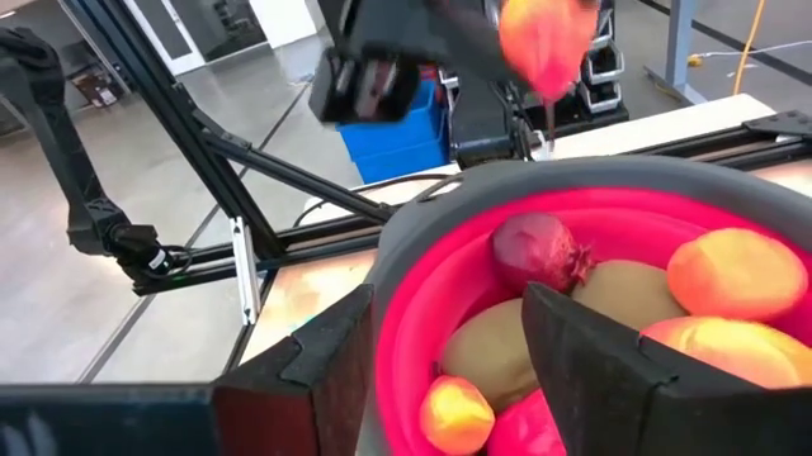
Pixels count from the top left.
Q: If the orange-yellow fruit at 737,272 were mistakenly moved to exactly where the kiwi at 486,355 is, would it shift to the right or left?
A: left
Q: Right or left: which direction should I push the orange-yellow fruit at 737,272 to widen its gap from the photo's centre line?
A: right
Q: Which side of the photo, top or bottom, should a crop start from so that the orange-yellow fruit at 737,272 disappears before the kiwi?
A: top
